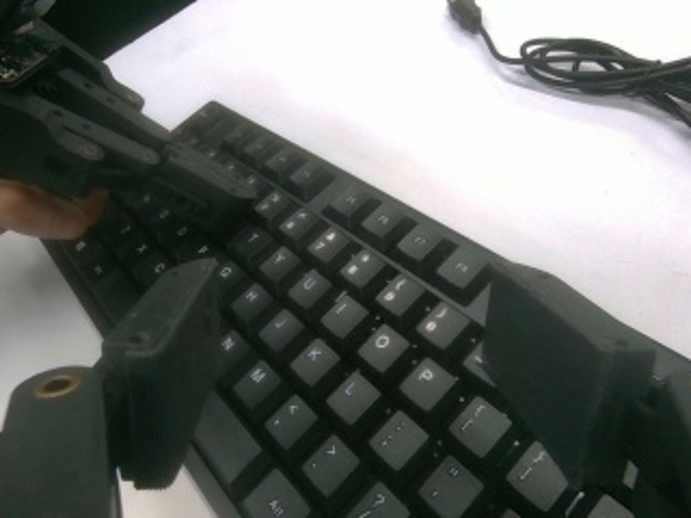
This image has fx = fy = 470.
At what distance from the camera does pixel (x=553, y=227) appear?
201mm.
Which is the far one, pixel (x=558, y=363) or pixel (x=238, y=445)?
Pixel (x=238, y=445).
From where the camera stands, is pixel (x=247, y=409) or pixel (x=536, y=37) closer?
Pixel (x=247, y=409).
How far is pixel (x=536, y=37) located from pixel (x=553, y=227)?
128mm.
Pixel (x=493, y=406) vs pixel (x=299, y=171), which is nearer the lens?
Pixel (x=493, y=406).
